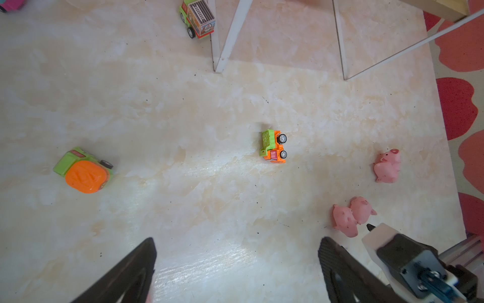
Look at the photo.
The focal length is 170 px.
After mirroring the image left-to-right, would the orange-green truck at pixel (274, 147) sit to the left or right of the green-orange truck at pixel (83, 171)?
Left.
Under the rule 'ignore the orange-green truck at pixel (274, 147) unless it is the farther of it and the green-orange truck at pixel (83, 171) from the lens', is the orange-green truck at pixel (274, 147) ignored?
No.
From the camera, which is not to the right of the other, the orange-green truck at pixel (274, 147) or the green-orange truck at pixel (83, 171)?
The green-orange truck.
